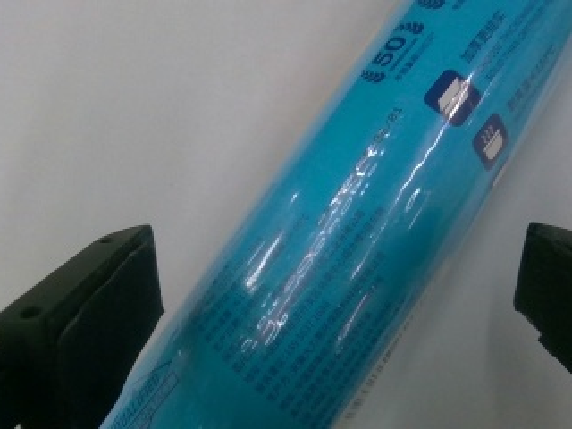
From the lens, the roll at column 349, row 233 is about 3.7 inches away.
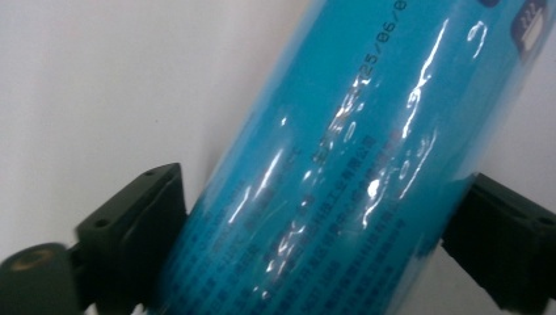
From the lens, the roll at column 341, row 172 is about 2.2 inches away.
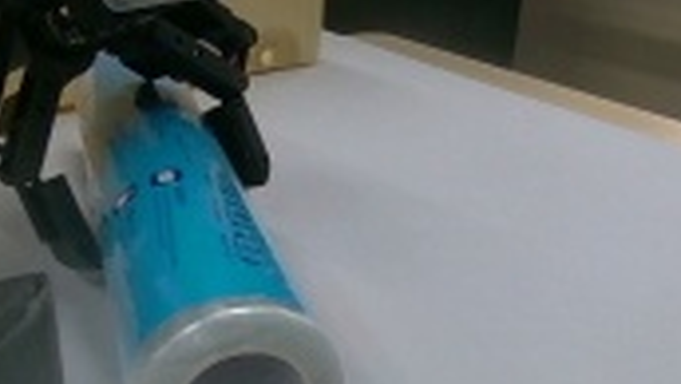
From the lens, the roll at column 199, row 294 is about 9.0 inches away.
